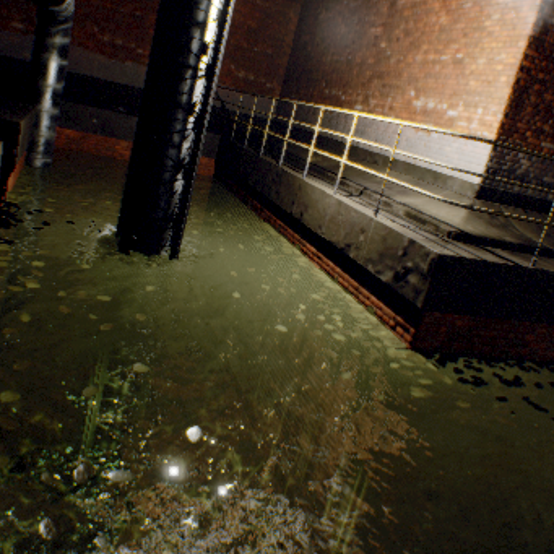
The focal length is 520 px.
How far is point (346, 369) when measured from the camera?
745 centimetres

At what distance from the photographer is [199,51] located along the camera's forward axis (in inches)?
243

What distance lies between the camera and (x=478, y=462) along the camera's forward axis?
7.44 m

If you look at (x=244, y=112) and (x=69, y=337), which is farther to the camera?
(x=244, y=112)

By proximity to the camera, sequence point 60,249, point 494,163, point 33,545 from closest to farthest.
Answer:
1. point 33,545
2. point 494,163
3. point 60,249

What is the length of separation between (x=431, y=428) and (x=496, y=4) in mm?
6879

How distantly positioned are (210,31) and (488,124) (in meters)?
4.86

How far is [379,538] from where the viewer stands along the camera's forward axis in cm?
730

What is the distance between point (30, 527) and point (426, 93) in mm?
9568

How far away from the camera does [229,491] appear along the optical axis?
8553 millimetres

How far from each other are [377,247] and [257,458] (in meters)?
4.33

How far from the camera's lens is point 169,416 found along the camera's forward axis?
1023cm

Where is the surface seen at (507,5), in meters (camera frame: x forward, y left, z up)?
(8.18, -3.78, 4.46)

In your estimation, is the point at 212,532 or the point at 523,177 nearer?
the point at 212,532

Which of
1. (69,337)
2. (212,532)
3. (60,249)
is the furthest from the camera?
(60,249)

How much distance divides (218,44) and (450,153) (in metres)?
4.90

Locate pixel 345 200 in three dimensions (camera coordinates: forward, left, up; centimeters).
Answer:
(794, -104, 120)

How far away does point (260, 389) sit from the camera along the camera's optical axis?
10096mm

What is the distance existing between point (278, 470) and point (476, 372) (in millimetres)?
3601

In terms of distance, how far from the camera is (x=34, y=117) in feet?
31.6

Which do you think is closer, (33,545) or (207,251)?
(33,545)

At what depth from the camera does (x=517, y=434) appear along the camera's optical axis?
24.7 feet

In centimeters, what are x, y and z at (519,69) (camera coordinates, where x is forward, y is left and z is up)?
(796, -380, 329)
